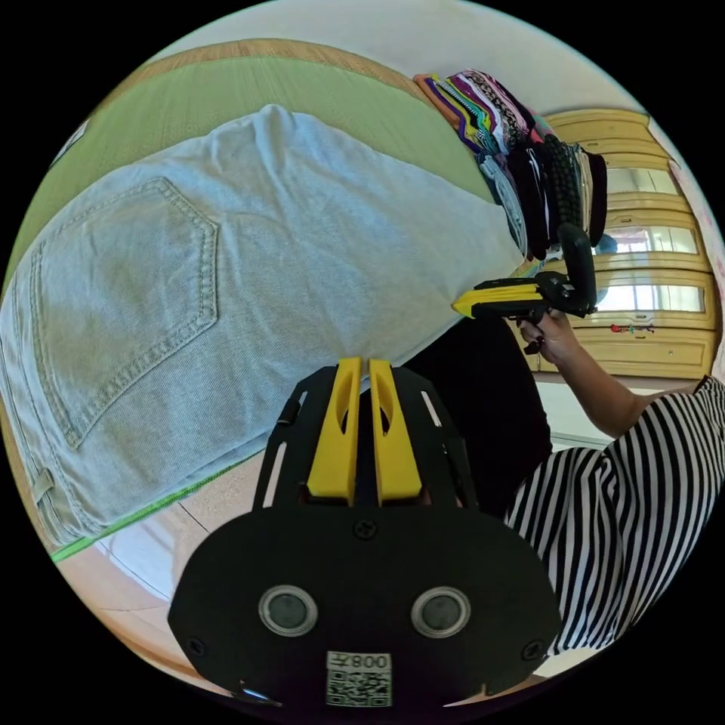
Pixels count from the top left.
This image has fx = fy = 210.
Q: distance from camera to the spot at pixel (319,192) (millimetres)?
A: About 202 mm.
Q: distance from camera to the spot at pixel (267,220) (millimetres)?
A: About 171 mm.
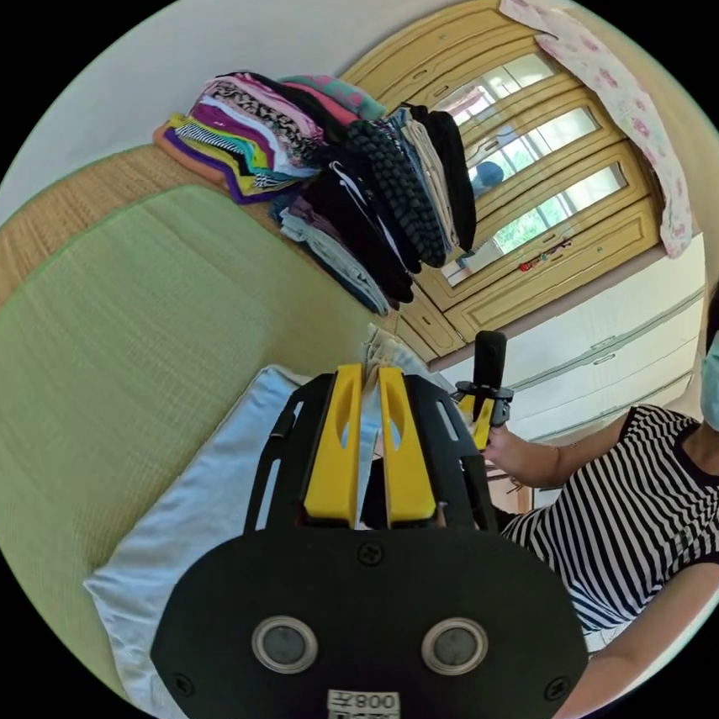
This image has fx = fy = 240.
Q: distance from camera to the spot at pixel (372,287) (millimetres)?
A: About 657 mm.
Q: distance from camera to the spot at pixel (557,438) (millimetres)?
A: About 2306 mm.
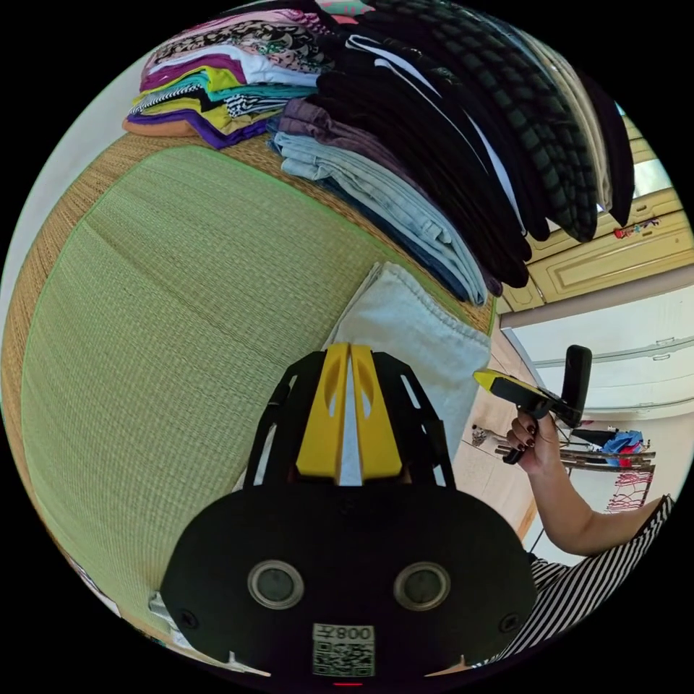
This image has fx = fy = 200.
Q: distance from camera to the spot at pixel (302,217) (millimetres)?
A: About 229 mm.
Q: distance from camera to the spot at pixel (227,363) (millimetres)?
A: About 185 mm.
